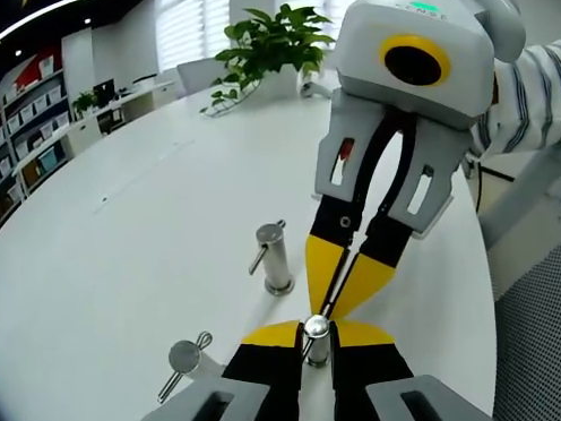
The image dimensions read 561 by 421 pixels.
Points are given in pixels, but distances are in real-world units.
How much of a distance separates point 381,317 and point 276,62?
747 mm

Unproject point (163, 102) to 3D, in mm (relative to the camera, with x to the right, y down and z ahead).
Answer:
(-1527, -1356, 2564)

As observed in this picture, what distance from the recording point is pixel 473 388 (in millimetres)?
98

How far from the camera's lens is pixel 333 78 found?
1.184m

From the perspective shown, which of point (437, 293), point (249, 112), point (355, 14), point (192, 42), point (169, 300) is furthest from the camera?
point (192, 42)

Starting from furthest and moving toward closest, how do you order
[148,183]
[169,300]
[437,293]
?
[148,183] → [169,300] → [437,293]

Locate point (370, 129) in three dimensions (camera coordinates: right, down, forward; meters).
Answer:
(0.046, -0.043, 0.115)

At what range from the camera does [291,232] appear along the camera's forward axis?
25.8 cm

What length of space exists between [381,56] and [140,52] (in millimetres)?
4907

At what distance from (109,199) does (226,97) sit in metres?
0.439

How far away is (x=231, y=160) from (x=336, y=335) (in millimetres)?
368

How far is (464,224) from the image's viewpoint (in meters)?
0.238

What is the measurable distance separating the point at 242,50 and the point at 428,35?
30.28 inches

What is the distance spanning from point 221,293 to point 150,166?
35.6 cm

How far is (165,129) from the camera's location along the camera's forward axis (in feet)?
2.092

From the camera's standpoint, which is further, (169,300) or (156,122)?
(156,122)

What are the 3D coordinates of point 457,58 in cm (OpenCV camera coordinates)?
(6.0, -5.6, 5.4)

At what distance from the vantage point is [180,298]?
201mm

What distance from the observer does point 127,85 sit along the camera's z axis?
3.694 meters

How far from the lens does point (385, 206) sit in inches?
4.56

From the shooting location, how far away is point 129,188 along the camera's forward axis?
378mm

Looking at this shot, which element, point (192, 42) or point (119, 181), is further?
point (192, 42)

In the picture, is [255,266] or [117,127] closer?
[255,266]
